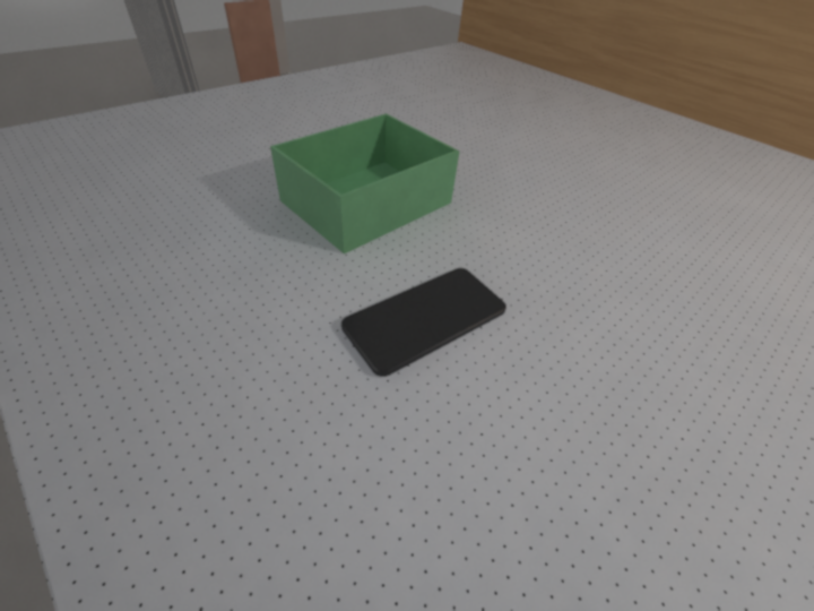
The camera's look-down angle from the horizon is 46 deg.
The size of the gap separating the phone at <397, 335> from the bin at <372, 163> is 3.3 inches.
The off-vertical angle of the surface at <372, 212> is 0 deg.
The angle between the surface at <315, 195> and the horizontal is 90 deg.
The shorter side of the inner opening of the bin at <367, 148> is 4.7 inches.
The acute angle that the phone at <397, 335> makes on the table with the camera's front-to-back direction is 51 deg.
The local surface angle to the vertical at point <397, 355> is 90 deg.
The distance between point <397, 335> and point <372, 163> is 11.8 inches.
